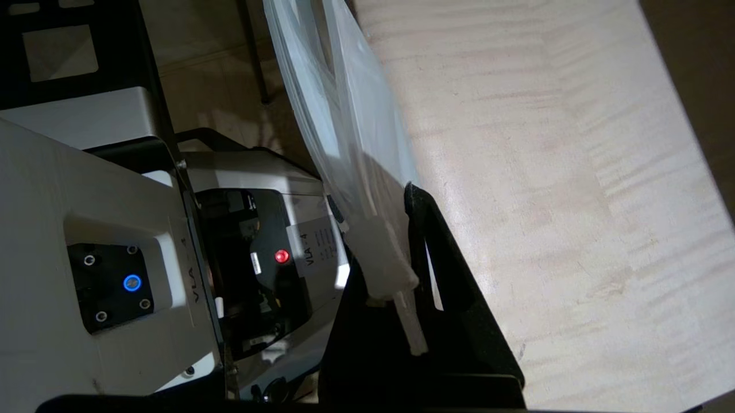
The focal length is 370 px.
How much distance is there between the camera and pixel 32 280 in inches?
5.70

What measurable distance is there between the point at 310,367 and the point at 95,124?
21.67 inches

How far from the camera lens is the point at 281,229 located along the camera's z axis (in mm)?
725

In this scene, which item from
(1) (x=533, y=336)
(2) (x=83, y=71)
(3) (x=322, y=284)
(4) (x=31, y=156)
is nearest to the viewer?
(4) (x=31, y=156)

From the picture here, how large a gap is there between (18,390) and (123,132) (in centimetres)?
28.0

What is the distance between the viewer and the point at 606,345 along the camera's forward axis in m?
0.23

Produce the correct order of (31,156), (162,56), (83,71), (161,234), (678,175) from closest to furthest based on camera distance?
1. (31,156)
2. (678,175)
3. (161,234)
4. (83,71)
5. (162,56)

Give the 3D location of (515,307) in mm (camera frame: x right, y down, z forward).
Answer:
(90, 62, 226)

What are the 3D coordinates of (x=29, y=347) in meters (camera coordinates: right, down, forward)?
(-0.125, 0.052, 0.135)

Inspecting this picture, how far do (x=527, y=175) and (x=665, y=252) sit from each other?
0.10 metres

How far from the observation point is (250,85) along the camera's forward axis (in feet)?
3.34

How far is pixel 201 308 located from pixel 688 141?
40.8 centimetres

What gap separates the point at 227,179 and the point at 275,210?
0.11m

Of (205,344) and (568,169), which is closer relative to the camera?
(568,169)

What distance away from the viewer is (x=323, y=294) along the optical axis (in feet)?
2.35

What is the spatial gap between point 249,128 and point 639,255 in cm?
94.9

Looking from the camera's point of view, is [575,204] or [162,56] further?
[162,56]

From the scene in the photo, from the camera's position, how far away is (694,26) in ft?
0.86

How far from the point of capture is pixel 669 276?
0.778 feet

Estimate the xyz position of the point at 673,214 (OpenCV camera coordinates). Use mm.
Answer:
(202, 5, 243)

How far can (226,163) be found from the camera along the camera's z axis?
28.97 inches

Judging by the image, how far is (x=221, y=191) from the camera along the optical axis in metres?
0.73
